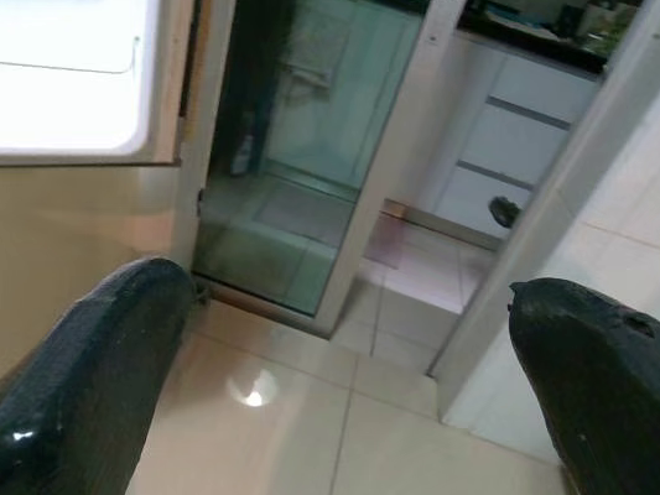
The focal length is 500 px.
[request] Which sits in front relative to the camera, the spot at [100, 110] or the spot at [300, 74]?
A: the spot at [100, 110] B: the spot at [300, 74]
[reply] A
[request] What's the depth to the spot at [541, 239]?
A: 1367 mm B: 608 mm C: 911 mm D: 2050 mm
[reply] C
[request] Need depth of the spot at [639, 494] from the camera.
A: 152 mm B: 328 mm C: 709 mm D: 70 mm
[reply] D
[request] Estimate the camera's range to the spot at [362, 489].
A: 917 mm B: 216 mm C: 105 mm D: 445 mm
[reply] A
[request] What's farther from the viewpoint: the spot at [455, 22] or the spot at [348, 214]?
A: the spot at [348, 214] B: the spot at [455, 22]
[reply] A
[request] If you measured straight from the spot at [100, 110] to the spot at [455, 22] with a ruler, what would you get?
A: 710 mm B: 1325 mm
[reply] A
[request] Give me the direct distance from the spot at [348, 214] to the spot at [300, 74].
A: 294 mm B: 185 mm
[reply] A
